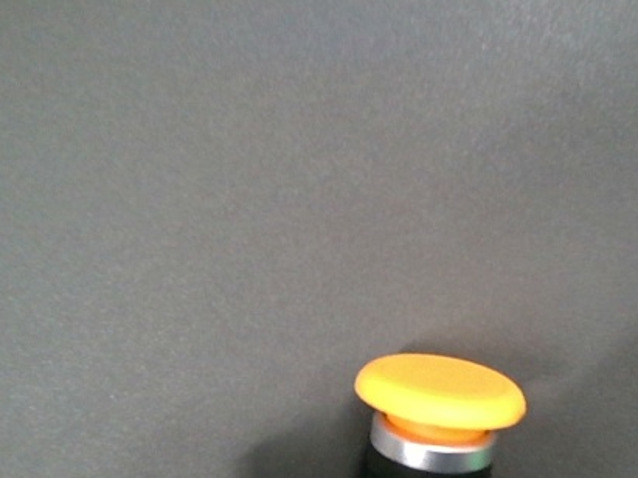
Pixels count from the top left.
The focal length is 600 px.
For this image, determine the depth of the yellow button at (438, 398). 13 centimeters.
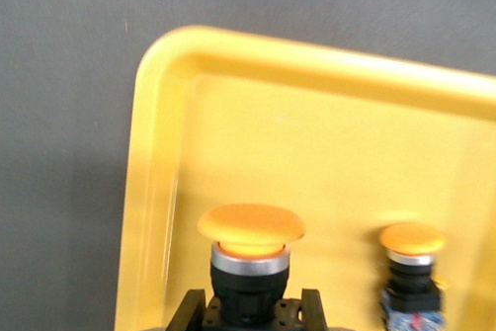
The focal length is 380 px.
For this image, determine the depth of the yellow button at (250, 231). 13 centimeters.
